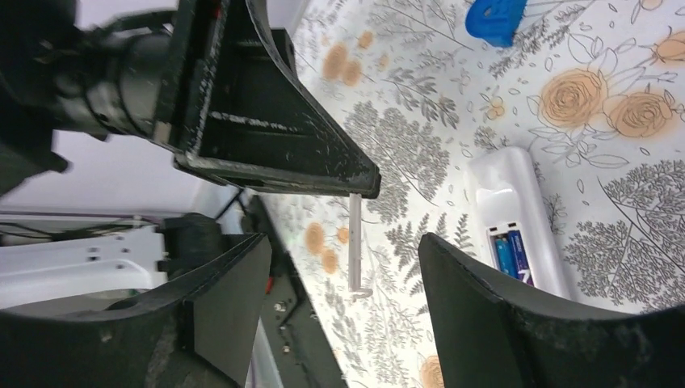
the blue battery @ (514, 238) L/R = Right.
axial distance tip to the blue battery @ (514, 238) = 4.7 centimetres.
